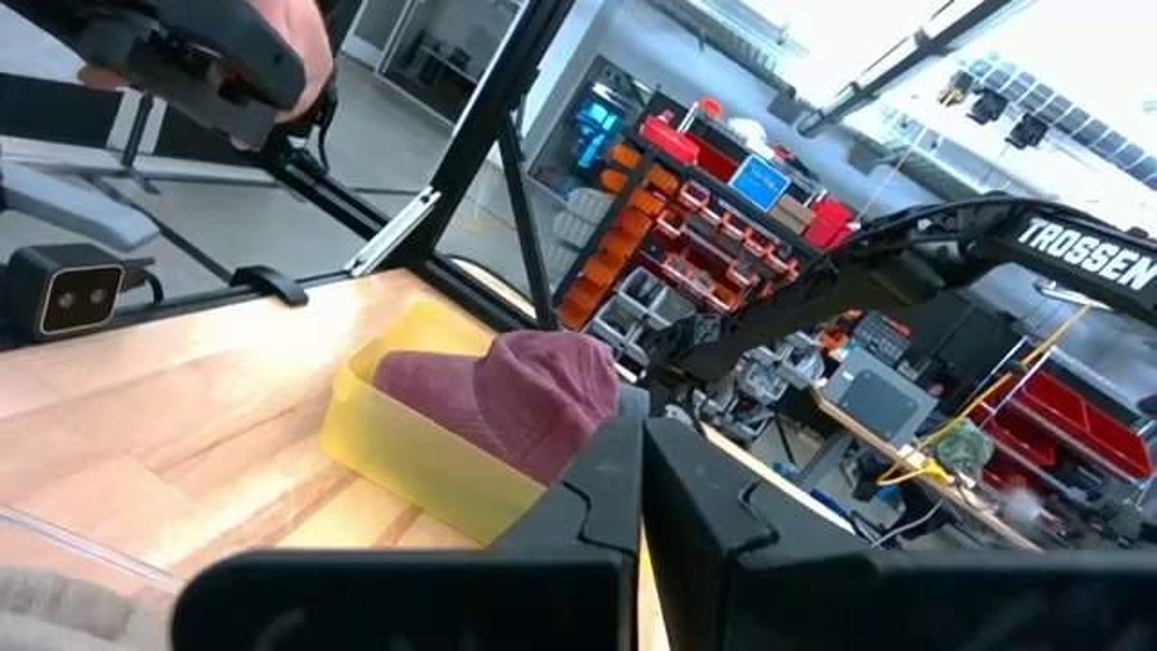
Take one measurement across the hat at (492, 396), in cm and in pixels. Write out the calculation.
Physical size ~ 7.9 cm
Edges: (468, 439), (530, 331)
Size in the image = sqrt((530 - 468)**2 + (439 - 331)**2) = 125 px
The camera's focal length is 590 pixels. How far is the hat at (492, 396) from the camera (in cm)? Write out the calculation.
Distance = focal length * physical size / size in the image = 590 * 7.9 / 125 = 37.3 cm
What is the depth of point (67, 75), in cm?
175.3
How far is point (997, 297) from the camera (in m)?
3.487
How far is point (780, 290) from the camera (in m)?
0.629
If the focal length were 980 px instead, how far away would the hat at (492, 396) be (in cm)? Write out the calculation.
Distance = focal length * physical size / size in the image = 980 * 7.9 / 125 = 61.9 cm
